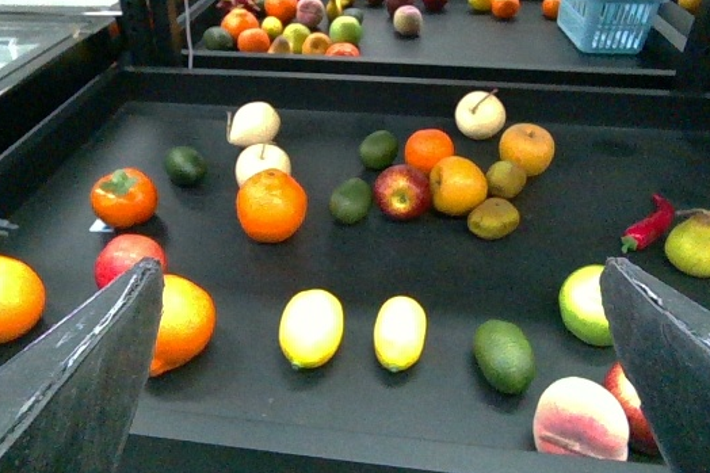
**Using the red chili as the origin, is the avocado up or down along the image's vertical axis?**
Down

**In the picture, would the pear be moved right or left to get to the avocado?**
Left

**Moving the avocado toward the red chili: is that a move to the left or to the right in this view?**
Right

**Would the gripper, opening to 0.04 meters, be too small for the avocado? (Y/N)**
Y

**With the pear as the fixed target, is the avocado moved down or up in the image?**
Up

